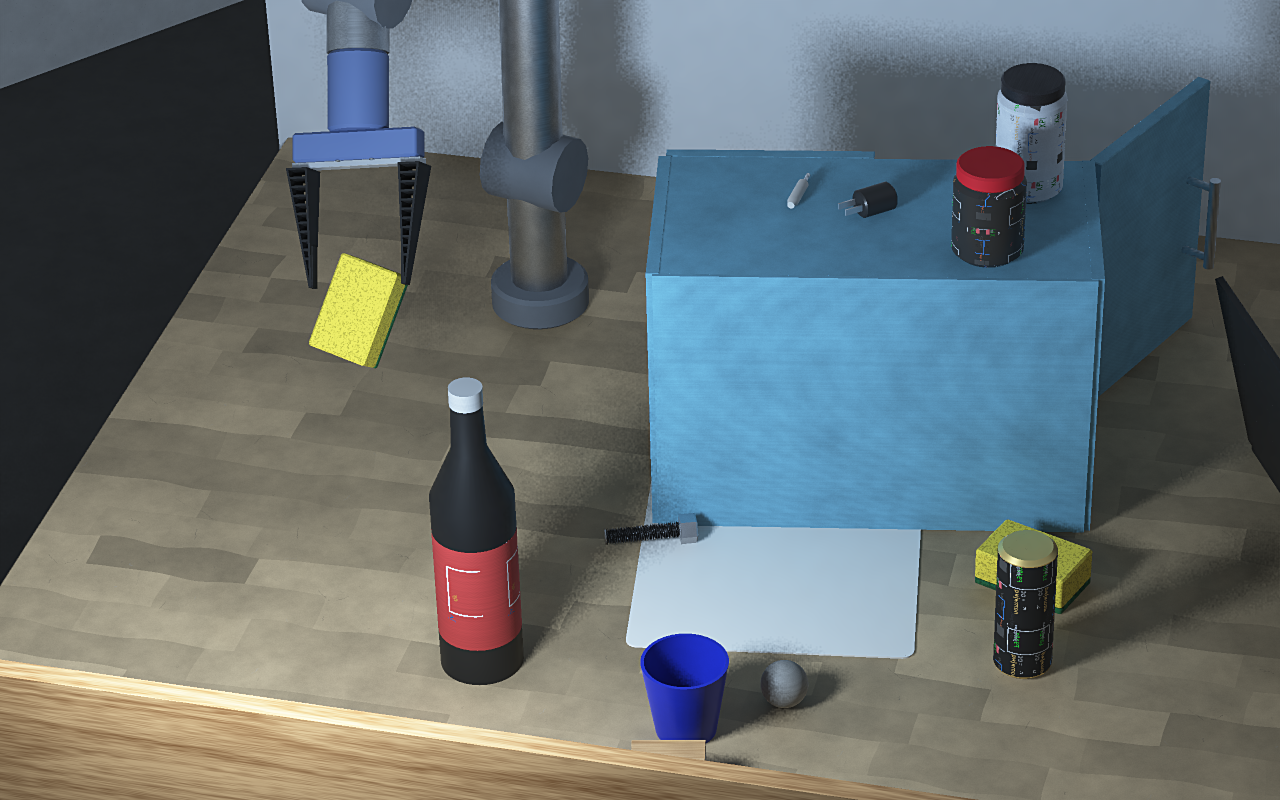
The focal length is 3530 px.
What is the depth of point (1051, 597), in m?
3.136
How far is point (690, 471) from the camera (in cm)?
334.3
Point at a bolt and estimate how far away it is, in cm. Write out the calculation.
Pixel: (657, 531)
Edges: (604, 529), (697, 528)
Size in pixels = sqrt((697 - 604)**2 + (529 - 528)**2) = 93 px
Physical size ~ 8.8 cm
Distance = focal length * physical size / size in pixels = 3530 * 8.8 / 93 = 334.0 cm
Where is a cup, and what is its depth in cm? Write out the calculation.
Pixel: (685, 685)
Edges: (679, 739), (686, 633)
Size in pixels = sqrt((686 - 679)**2 + (739 - 633)**2) = 106 px
Physical size ~ 9.5 cm
Distance = focal length * physical size / size in pixels = 3530 * 9.5 / 106 = 316.4 cm
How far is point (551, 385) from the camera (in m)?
3.583
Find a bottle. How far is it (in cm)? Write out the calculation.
Pixel: (475, 551)
Edges: (431, 534), (516, 528)
Size in pixels = sqrt((516 - 431)**2 + (534 - 528)**2) = 85 px
Physical size ~ 7.5 cm
Distance = focal length * physical size / size in pixels = 3530 * 7.5 / 85 = 311.5 cm
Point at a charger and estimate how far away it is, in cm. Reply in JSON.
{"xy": [871, 200], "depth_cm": 327.8}
